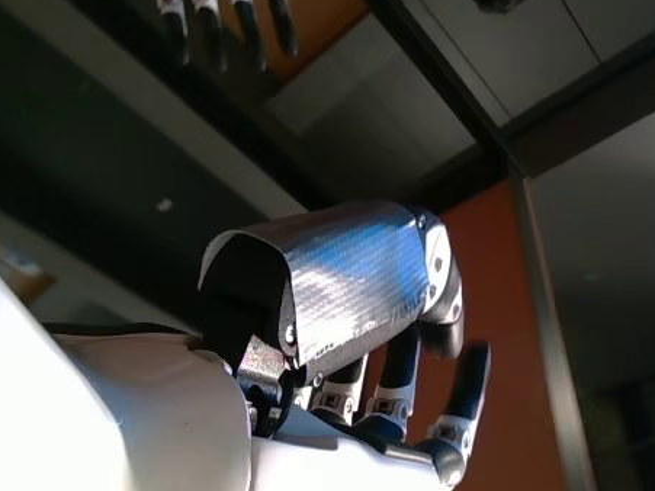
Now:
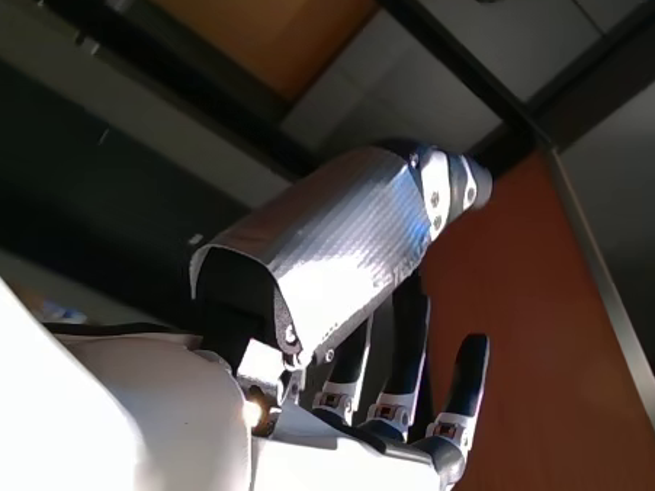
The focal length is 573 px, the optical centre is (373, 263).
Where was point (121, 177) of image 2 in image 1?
[94, 131]
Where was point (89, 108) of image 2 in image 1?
[69, 55]
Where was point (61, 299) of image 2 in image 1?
[14, 245]
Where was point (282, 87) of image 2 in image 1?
[274, 65]
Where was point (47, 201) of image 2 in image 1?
[13, 143]
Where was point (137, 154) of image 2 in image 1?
[114, 110]
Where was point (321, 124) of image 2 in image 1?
[308, 108]
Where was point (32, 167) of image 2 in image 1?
[2, 107]
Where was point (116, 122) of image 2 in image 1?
[96, 74]
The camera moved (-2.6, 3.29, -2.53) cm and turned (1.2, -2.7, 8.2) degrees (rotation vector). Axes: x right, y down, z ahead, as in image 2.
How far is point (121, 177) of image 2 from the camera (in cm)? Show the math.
In image 1: (94, 131)
Lens distortion: small
Without the rotation = (94, 131) rotated by (-1.2, 2.7, -8.2) degrees = (113, 184)
Parallax in x = 113 − 121 = -8 px, too small to triangulate
Depth ≈ 264.1 cm
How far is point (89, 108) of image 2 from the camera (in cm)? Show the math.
In image 1: (69, 55)
Lens distortion: small
Without the rotation = (69, 55) rotated by (-1.2, 2.7, -8.2) degrees = (80, 115)
Parallax in x = 80 − 89 = -9 px, too small to triangulate
Depth ≈ 235.7 cm
